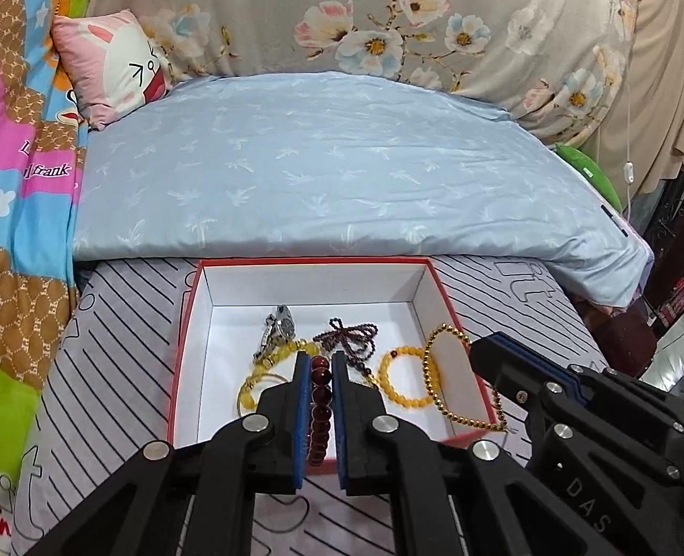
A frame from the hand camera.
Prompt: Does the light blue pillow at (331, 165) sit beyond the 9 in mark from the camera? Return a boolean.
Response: true

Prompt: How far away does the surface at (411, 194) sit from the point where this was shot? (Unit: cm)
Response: roughly 47.2 cm

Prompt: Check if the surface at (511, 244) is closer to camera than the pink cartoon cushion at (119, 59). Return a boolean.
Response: true

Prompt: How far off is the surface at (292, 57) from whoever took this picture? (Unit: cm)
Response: roughly 85.6 cm

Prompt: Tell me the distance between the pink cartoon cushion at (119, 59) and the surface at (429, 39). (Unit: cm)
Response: roughly 92.9 cm

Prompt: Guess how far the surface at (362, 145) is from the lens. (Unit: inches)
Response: roughly 23.1 in

